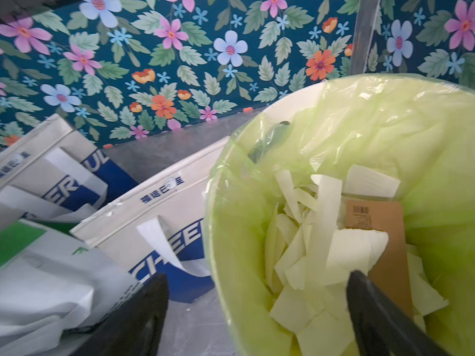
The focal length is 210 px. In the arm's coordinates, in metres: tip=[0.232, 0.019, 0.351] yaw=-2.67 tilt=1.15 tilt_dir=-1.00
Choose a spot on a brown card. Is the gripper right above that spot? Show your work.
Brown card: pixel (379, 226)
Going straight down, the gripper lands at: (289, 319)
Offset right in the image ≈ 0.129 m
Offset up in the image ≈ 0.100 m
Image right, in the arm's axes = (cos(yaw), sin(yaw)) = (cos(-2.67), sin(-2.67)) = (-0.891, -0.454)
Image up, in the arm's axes = (-sin(yaw), cos(yaw)) = (0.454, -0.891)
Move = offset right · image right + offset up · image up = 0.129 · (-0.891, -0.454) + 0.100 · (0.454, -0.891) = (-0.070, -0.148) m
Target = tip + move = (0.232, 0.019) + (-0.070, -0.148) = (0.162, -0.129) m
Length of the move = √((-0.070)² + (-0.148)²) = 0.164 m
Lined up (within 0.02 m)? 0.164 ≥ 0.02, so no
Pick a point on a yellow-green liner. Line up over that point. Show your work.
Yellow-green liner: pixel (433, 146)
Going straight down, the gripper lands at: (289, 319)
Offset right in the image ≈ 0.162 m
Offset up in the image ≈ 0.125 m
Image right, in the arm's axes = (cos(yaw), sin(yaw)) = (cos(-2.67), sin(-2.67)) = (-0.891, -0.454)
Image up, in the arm's axes = (-sin(yaw), cos(yaw)) = (0.454, -0.891)
Move = offset right · image right + offset up · image up = 0.162 · (-0.891, -0.454) + 0.125 · (0.454, -0.891) = (-0.088, -0.185) m
Target = tip + move = (0.232, 0.019) + (-0.088, -0.185) = (0.144, -0.166) m
Length of the move = √((-0.088)² + (-0.185)²) = 0.205 m
Already lined up (within 0.02 m)? 0.205 ≥ 0.02, so no
